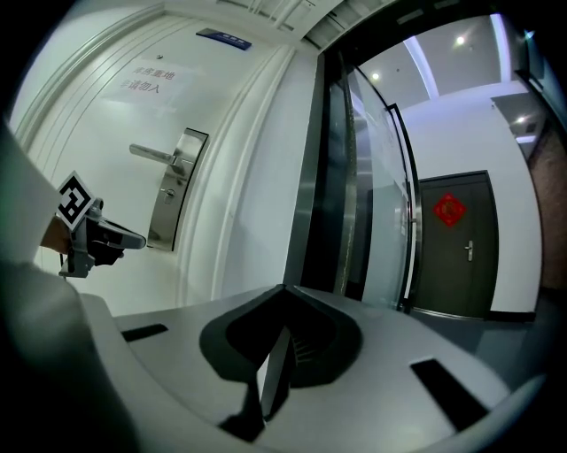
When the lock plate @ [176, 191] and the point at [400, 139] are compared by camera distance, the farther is the point at [400, 139].
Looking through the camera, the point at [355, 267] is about 30.5 cm away.
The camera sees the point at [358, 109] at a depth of 39.6 cm.
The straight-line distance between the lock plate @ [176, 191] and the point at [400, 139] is 149.5 cm.
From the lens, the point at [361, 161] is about 34.8 cm away.
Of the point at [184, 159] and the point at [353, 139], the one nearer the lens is the point at [184, 159].
